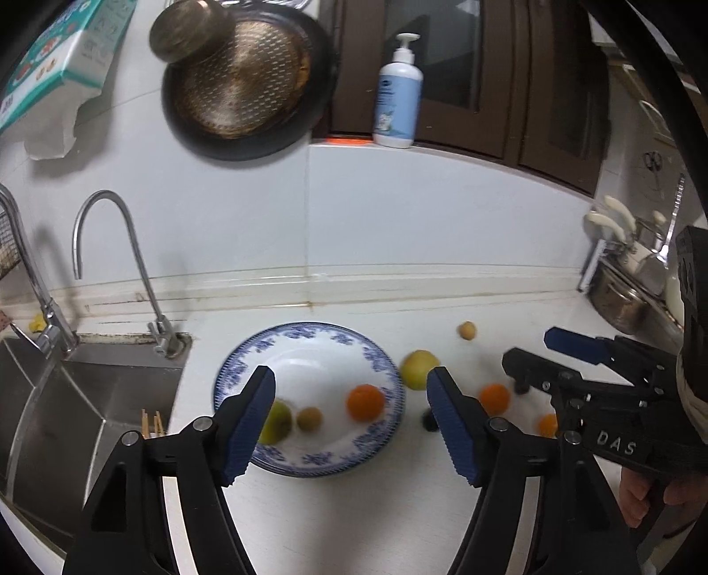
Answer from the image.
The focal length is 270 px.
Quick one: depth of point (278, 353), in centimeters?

About 33.9 cm from the camera.

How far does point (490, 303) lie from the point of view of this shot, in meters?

About 0.478 m.

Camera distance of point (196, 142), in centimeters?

Approximately 25.2 cm.

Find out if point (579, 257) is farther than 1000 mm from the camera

no

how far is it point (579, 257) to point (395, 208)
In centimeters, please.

54.3 cm

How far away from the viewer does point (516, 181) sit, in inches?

14.9 in, roughly.

